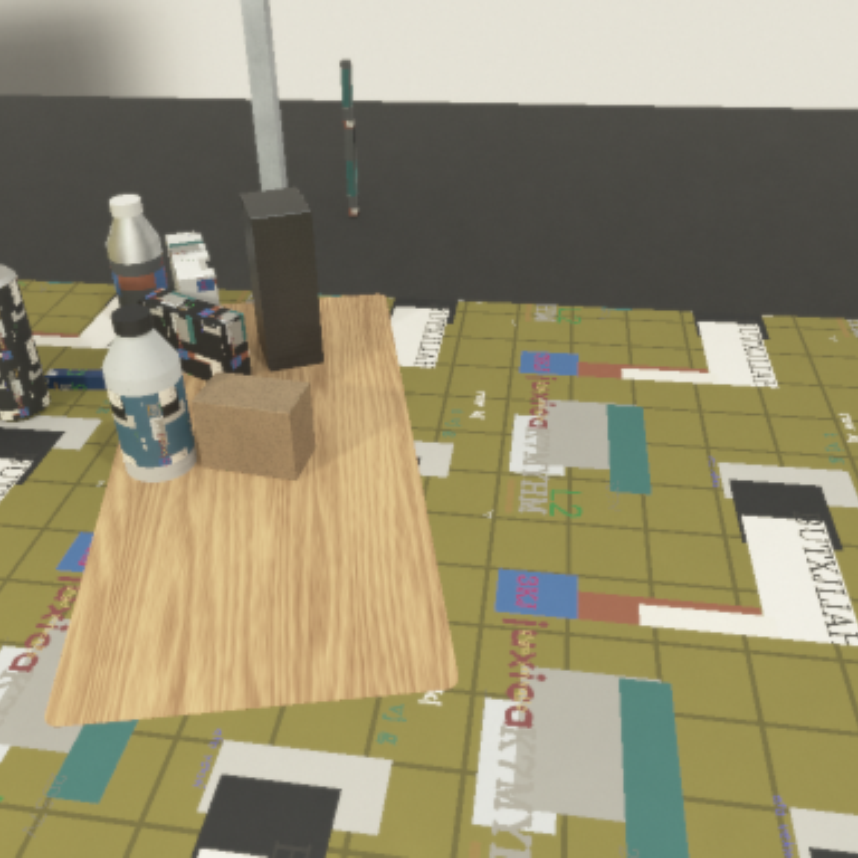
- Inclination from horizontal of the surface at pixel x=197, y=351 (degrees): 90
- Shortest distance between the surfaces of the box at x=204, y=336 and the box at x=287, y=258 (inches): 0.7
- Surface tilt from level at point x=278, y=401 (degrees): 2
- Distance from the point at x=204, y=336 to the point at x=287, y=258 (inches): 4.1
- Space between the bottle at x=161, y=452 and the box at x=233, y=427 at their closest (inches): 0.3
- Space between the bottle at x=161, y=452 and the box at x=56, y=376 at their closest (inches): 4.3
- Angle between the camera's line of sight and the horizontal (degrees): 34
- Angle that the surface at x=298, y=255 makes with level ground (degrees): 90
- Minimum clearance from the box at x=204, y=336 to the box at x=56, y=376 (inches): 1.9
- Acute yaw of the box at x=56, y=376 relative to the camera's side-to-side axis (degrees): 3
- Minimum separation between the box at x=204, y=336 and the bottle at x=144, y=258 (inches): 1.2
